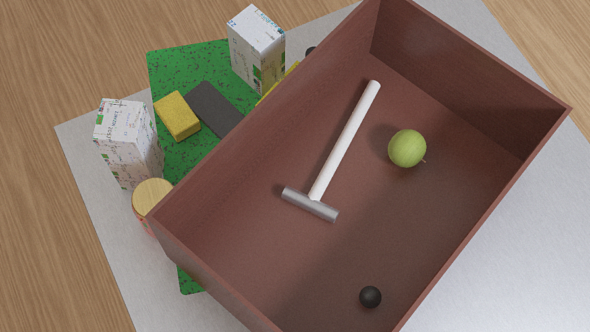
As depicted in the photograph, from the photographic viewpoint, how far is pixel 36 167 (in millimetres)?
2169

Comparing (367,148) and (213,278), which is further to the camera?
(367,148)

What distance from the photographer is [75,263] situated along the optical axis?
2042 millimetres

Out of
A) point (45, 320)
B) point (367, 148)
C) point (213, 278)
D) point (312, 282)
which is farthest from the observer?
point (45, 320)

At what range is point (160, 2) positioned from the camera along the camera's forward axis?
2.447 meters

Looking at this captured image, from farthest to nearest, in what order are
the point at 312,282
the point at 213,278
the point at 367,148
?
the point at 367,148 → the point at 312,282 → the point at 213,278

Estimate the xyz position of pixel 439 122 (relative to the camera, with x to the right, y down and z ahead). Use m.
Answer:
(0.291, -0.087, 1.328)

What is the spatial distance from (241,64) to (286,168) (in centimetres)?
22.5

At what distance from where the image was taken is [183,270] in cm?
119.0

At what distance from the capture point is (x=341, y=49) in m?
1.230

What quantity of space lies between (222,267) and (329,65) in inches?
16.65

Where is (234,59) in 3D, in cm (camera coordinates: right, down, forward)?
(-12.2, -21.3, 132.1)

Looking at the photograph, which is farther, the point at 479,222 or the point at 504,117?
the point at 504,117

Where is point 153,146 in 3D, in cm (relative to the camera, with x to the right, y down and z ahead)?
(-25.3, -3.5, 117.7)

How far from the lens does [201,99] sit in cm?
133.3

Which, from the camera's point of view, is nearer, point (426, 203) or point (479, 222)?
point (479, 222)

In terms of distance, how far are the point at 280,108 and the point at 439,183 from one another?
1.148 ft

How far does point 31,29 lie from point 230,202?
1.514 meters

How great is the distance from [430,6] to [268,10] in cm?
109.3

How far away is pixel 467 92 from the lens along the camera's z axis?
125.6cm

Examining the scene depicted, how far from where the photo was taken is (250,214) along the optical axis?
1242 millimetres

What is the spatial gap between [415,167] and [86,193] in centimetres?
63.5

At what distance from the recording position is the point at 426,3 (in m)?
1.451
